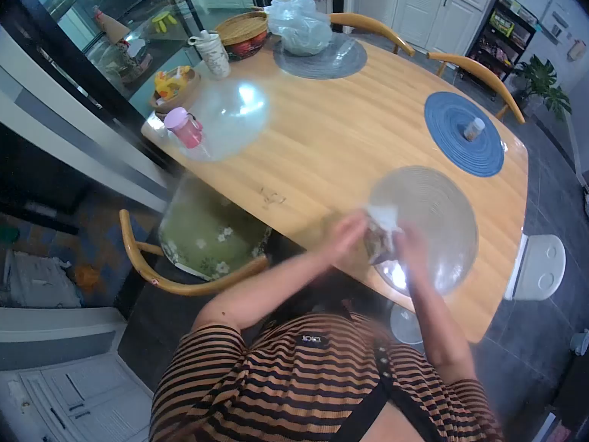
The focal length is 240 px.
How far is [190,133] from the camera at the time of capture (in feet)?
2.137

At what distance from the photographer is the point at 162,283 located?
55.3 centimetres

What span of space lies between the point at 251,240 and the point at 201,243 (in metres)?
0.210

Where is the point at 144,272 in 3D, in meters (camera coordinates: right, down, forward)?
(-0.432, 0.146, 0.565)

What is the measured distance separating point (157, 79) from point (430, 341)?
102.4 centimetres

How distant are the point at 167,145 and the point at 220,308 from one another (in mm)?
593

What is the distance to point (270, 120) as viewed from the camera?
642 millimetres

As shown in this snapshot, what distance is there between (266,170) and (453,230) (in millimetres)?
530

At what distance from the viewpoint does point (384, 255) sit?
40.9 centimetres

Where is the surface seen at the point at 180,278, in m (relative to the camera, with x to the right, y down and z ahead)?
(-0.615, 0.305, 1.130)

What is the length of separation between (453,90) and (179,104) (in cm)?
100.4

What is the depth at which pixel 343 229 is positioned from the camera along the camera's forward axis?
0.388 m

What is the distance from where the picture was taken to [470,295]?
0.483 m

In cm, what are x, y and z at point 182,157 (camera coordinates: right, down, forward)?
(-34.7, -19.8, 65.1)

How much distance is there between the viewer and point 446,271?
0.514m

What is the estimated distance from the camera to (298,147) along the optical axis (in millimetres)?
610

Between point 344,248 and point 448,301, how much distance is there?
0.375m

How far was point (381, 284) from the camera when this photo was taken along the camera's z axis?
0.521m
